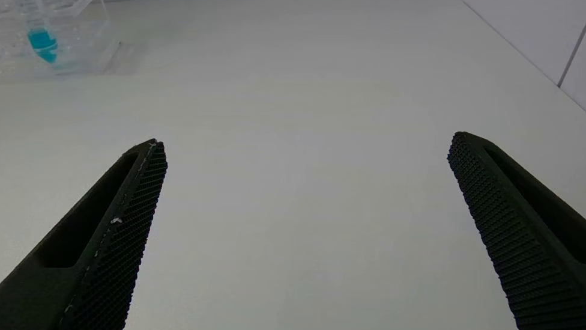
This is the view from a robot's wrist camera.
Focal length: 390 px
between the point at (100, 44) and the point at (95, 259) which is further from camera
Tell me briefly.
Farther: the point at (100, 44)
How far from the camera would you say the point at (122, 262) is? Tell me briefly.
Roughly 8.7 cm.
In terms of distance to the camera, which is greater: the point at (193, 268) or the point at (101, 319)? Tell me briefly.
I'd go with the point at (193, 268).
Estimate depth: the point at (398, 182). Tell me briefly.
31.8 cm, roughly.
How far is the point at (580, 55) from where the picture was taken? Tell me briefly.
It's about 36.6 cm away.
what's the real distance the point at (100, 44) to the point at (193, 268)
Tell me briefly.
Approximately 36.0 cm.
